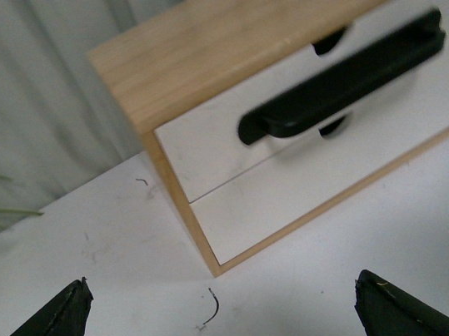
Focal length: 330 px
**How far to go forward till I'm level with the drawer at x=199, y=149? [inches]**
6.7 inches

